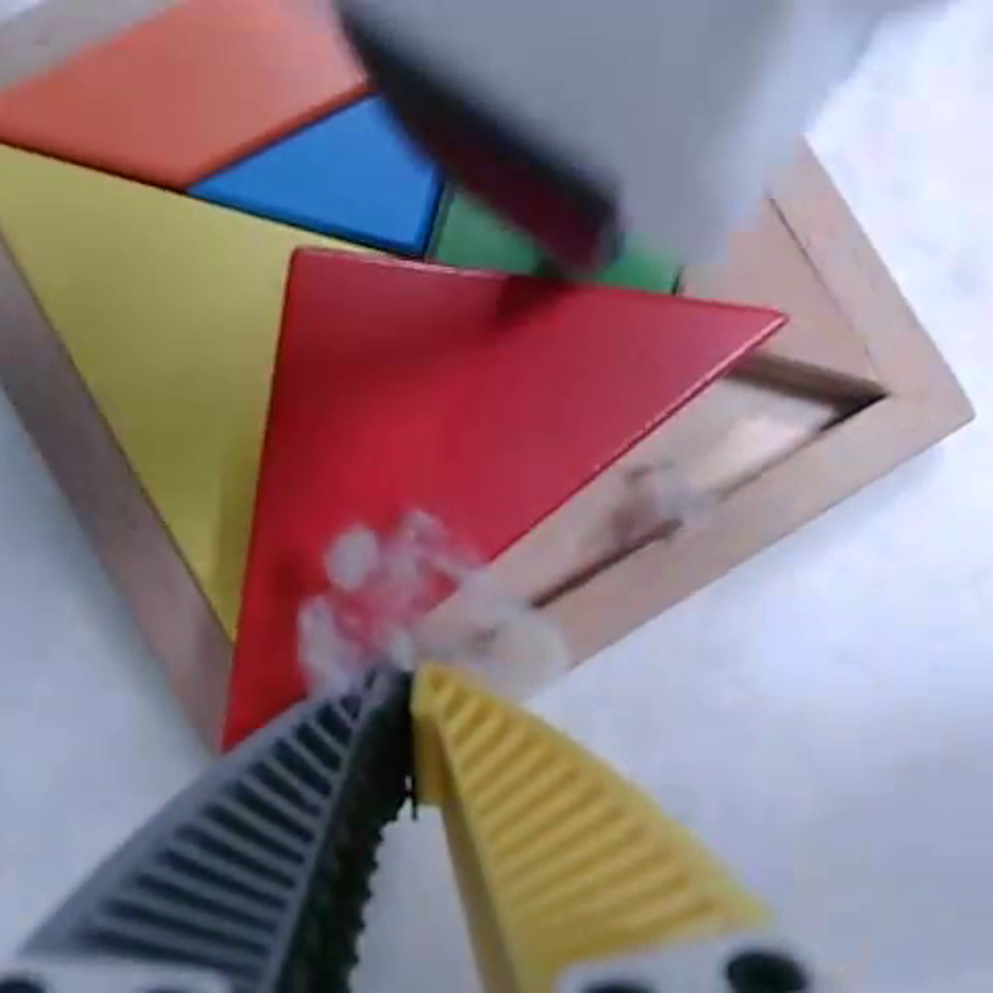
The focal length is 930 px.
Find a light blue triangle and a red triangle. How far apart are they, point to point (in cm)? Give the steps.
Light blue triangle: at (346, 176), depth ≈ 13.3 cm
Red triangle: at (460, 394), depth ≈ 12.0 cm
Difference across the image ≈ 3.6 cm
Depth difference = 13.3 - 12.0 = 1.3 cm
Distance = sqrt(difference across the image^2 + depth difference^2) = sqrt(3.6^2 + 1.3^2) = 3.8 cm
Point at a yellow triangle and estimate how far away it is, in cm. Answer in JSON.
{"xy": [158, 284], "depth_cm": 13.0}
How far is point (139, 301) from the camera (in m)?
0.130
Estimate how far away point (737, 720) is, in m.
0.139
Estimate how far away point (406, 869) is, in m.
0.133
